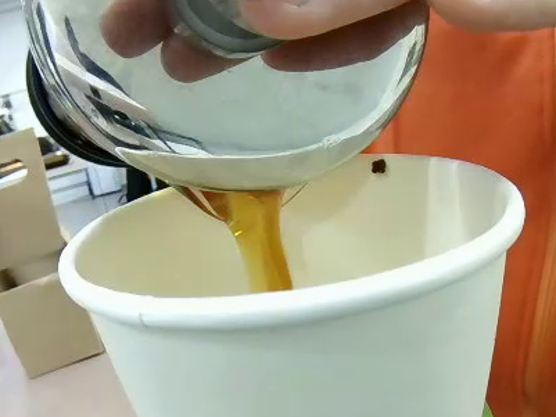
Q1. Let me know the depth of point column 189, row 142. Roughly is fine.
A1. ~9 cm

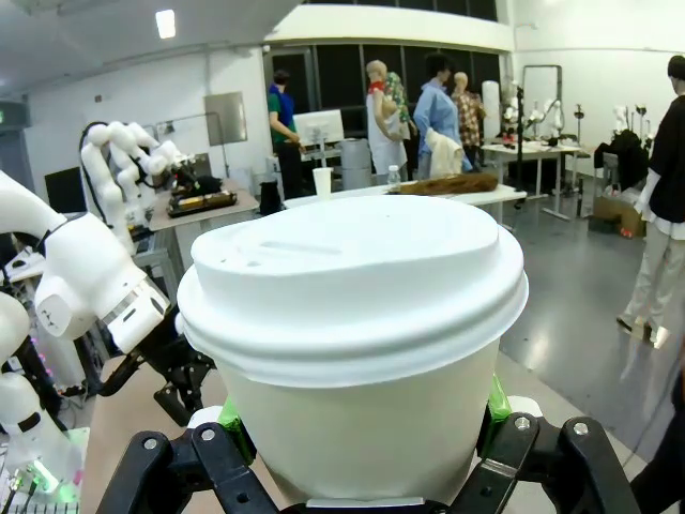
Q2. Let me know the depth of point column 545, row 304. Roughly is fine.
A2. ~256 cm

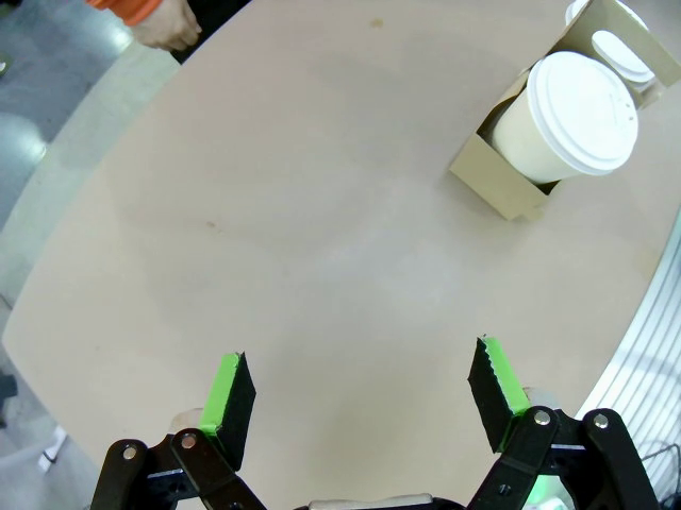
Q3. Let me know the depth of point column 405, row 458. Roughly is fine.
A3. ~35 cm

